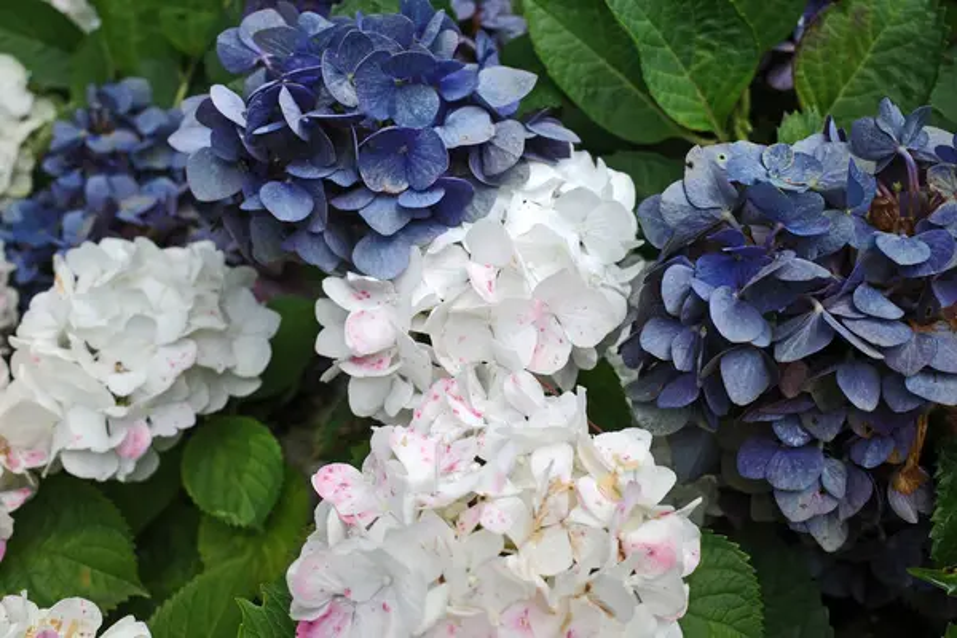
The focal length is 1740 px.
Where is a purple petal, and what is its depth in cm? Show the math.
Position in the image: (504, 85)
Endpoints: (476, 90), (536, 80)
Size in the image = sqrt((536 - 476)^2 + (90 - 80)^2) = 61 px
Actual size ≈ 2.6 cm
Distance from the camera = focal length * actual size / size in the image = 1740 * 2.6 / 61 = 74.2 cm
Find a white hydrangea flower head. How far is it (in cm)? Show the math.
Position in the image: (492, 292)
Endpoints: (329, 375), (635, 222)
Size in the image = sqrt((635 - 329)^2 + (375 - 222)^2) = 342 px
Actual size ≈ 13.9 cm
Distance from the camera = focal length * actual size / size in the image = 1740 * 13.9 / 342 = 70.7 cm
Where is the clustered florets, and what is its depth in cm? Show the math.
Position in the image: (807, 311)
Endpoints: (807, 531), (814, 136)
Size in the image = sqrt((814 - 807)^2 + (531 - 136)^2) = 395 px
Actual size ≈ 15.2 cm
Distance from the camera = focal length * actual size / size in the image = 1740 * 15.2 / 395 = 67.0 cm
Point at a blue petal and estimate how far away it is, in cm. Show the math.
Position in the image: (879, 330)
Endpoints: (844, 324), (909, 337)
Size in the image = sqrt((909 - 844)^2 + (337 - 324)^2) = 66 px
Actual size ≈ 2.5 cm
Distance from the camera = focal length * actual size / size in the image = 1740 * 2.5 / 66 = 65.9 cm
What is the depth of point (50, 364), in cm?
78.0
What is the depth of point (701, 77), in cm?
78.8
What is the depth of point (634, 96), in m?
0.81
